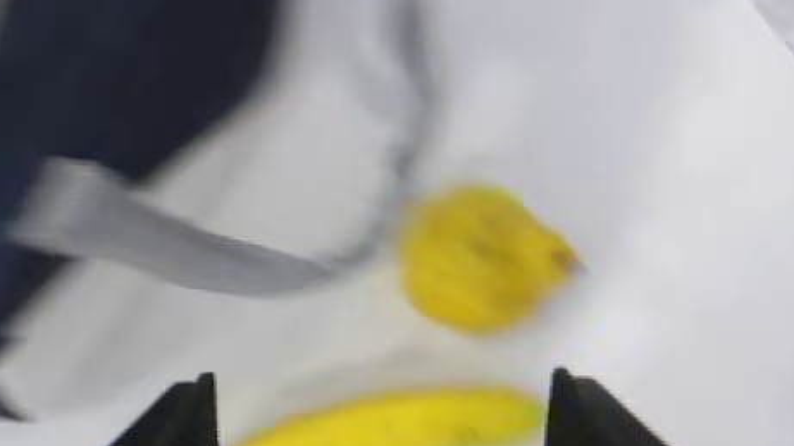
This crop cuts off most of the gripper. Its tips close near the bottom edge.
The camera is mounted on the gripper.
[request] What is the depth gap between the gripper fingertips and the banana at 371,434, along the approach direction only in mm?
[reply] about 215 millimeters
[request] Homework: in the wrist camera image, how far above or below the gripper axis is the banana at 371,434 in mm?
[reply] 158 millimeters down
